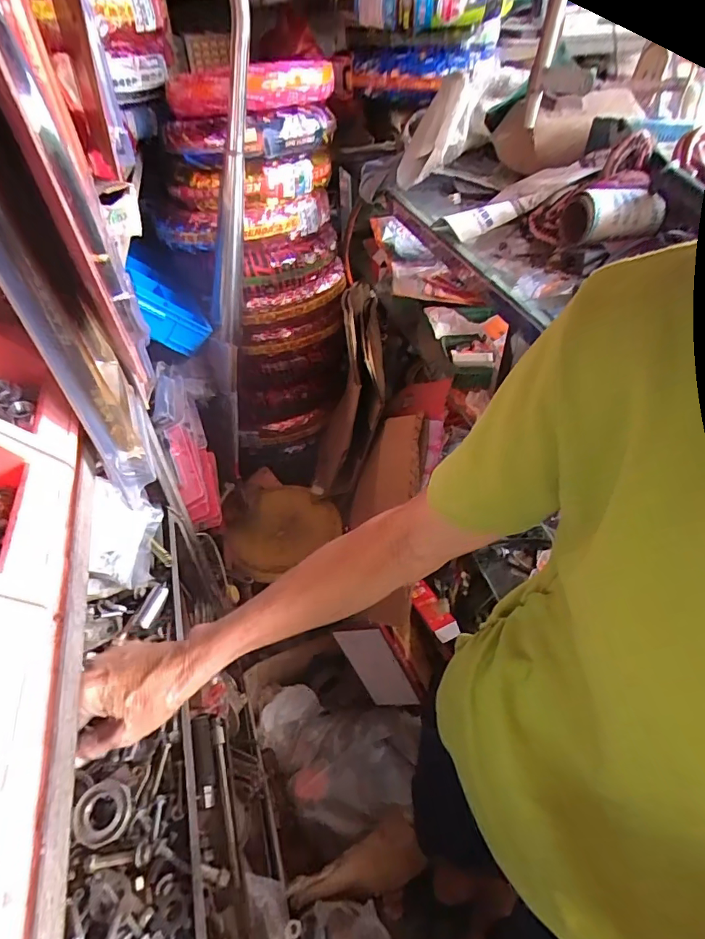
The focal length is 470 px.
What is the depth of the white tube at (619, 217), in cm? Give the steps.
Edge pixels: (560, 217), (664, 217)
Physical span ≈ 15.1 cm
Span in the image = 664 - 560 = 104 px
Distance = focal length × physical span / span in the image = 470 × 15.1 / 104 = 68.2 cm
